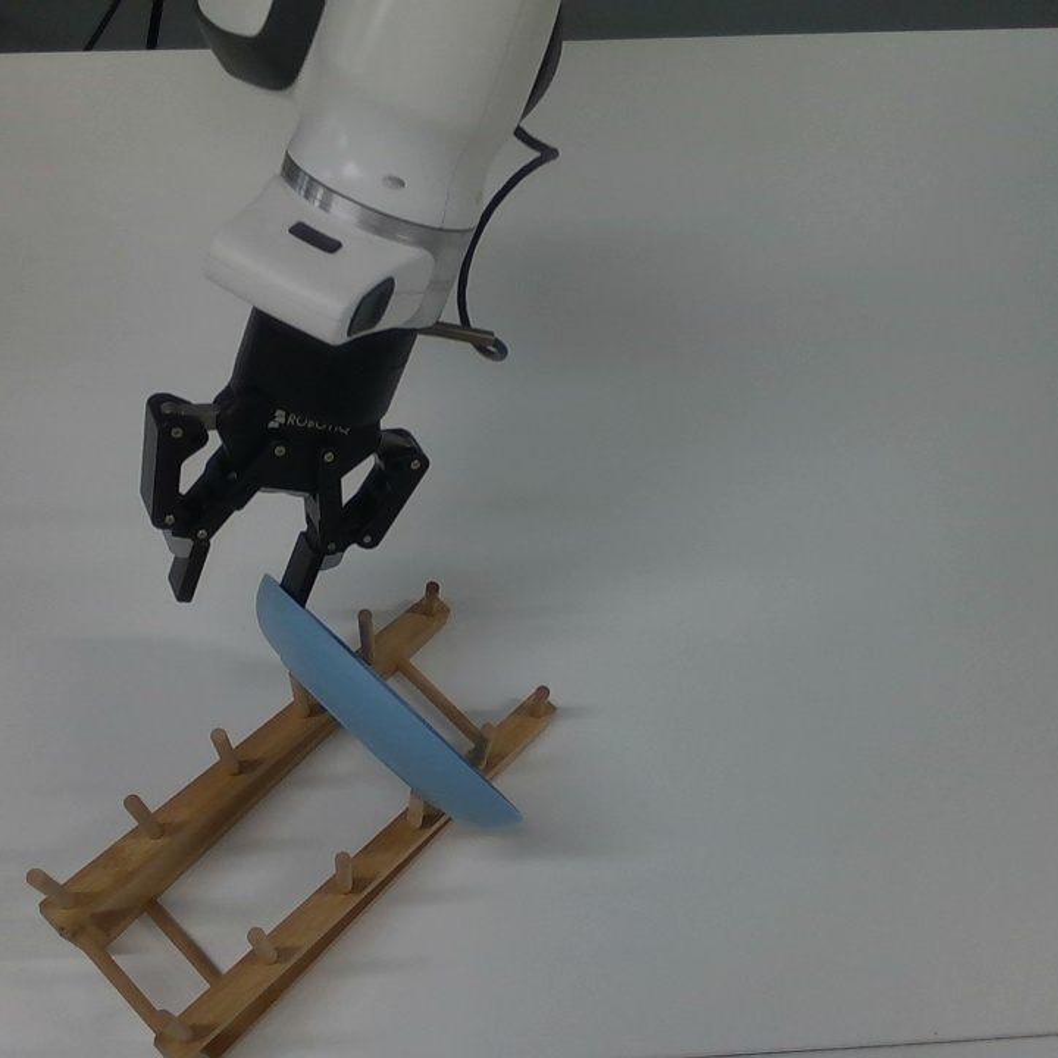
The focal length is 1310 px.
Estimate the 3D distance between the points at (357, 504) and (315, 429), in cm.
7.1
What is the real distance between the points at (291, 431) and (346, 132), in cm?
14.5
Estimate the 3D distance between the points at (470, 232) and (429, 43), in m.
0.085
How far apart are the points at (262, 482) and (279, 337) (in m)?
0.077
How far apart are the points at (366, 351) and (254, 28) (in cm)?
14.1
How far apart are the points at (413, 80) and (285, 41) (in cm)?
6.8
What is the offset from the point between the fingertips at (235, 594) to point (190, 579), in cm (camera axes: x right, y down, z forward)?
-1.7, -0.9, -3.1
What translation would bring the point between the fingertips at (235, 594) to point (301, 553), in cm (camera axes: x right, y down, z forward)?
3.3, -2.1, 0.3
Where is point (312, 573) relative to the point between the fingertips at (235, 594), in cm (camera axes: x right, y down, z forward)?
3.9, -1.1, -0.3
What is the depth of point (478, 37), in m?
0.499
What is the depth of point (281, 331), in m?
0.569
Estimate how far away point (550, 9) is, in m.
0.510
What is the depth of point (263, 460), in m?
0.603
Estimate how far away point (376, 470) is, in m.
0.651
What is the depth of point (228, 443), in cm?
60.2
